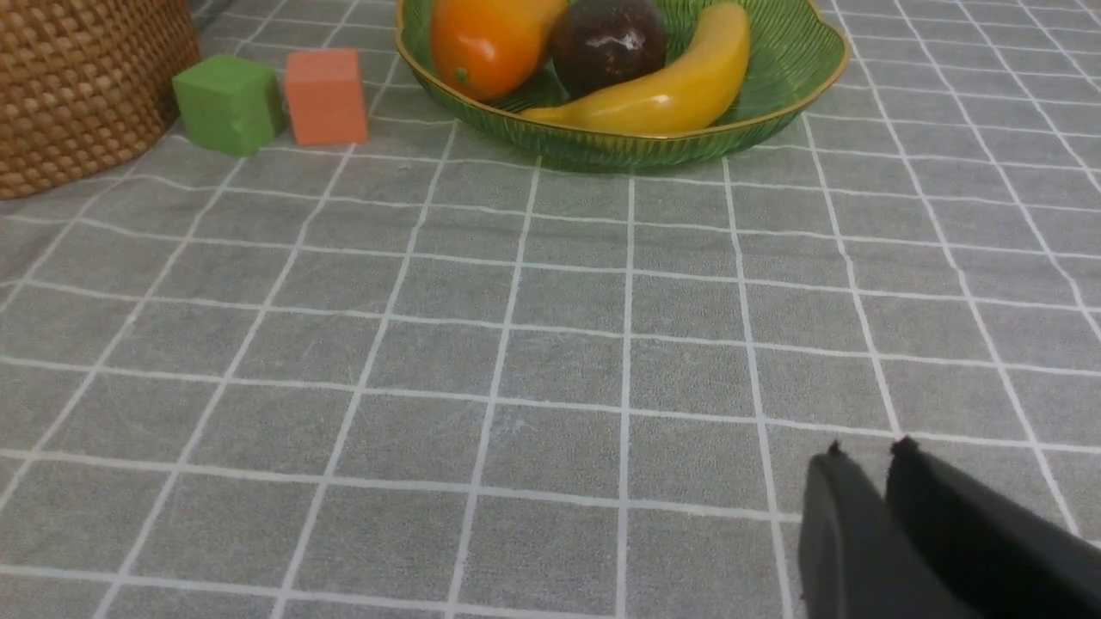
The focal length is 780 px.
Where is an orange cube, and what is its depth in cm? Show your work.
Location: (322, 82)
Endpoints: (321, 50), (329, 144)
Apparent size = √((329 - 321)² + (144 - 50)²) = 94 px
Physical size ≈ 4.6 cm
Distance = focal length × physical size / apparent size = 780 × 4.6 / 94 = 38.2 cm
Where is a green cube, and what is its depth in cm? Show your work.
Location: (227, 88)
Endpoints: (217, 55), (245, 156)
Apparent size = √((245 - 217)² + (156 - 55)²) = 105 px
Physical size ≈ 5.3 cm
Distance = focal length × physical size / apparent size = 780 × 5.3 / 105 = 39.4 cm
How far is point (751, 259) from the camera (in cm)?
35.1
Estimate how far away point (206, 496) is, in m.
0.25
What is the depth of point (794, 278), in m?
0.34
